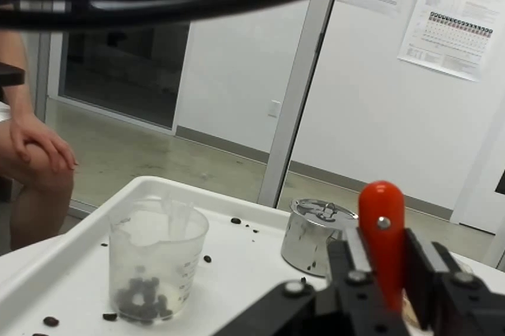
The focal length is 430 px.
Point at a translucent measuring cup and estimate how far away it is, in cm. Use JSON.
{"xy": [159, 228], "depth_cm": 40.4}
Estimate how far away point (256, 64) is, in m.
2.868
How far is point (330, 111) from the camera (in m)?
2.988
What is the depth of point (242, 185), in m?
2.608
